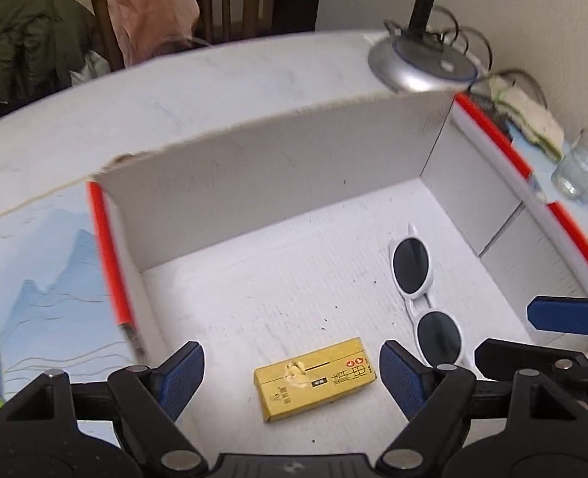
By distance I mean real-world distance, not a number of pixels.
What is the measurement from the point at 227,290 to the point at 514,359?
0.657 feet

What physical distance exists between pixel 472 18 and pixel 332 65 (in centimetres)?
35.4

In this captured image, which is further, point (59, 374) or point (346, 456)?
point (59, 374)

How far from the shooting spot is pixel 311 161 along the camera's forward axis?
0.274m

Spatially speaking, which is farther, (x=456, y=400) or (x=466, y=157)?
(x=466, y=157)

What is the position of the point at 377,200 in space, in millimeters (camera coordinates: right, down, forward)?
(75, -35, 337)

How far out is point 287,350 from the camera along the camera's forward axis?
0.839 feet

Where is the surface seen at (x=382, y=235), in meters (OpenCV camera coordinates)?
(0.075, -0.004, 0.317)

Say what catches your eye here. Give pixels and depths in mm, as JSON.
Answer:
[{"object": "yellow pack", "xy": [315, 379], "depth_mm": 216}]

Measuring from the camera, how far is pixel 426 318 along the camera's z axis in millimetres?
259

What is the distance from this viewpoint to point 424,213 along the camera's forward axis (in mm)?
336

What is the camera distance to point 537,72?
503mm

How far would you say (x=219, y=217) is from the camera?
27.3 centimetres

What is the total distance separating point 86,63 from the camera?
858 mm

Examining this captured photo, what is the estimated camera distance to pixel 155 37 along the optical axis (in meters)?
0.857

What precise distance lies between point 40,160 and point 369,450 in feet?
1.356

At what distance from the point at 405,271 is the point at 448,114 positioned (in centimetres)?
13.9

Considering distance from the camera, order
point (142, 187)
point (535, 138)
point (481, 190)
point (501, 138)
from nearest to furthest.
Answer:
point (142, 187) < point (501, 138) < point (481, 190) < point (535, 138)
